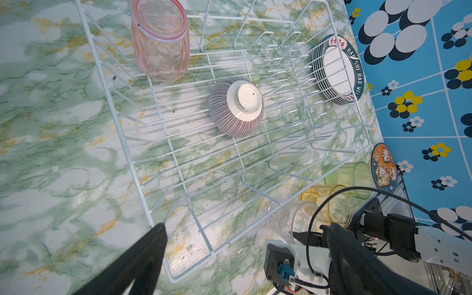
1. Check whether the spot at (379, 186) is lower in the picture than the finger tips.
No.
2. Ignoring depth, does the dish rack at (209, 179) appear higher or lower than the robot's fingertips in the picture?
Higher.
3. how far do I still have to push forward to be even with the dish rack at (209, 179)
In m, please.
0.189 meters.
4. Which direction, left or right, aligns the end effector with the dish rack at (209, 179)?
Left.
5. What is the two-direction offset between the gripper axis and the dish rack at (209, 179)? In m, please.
Left by 0.069 meters, down by 0.124 meters.
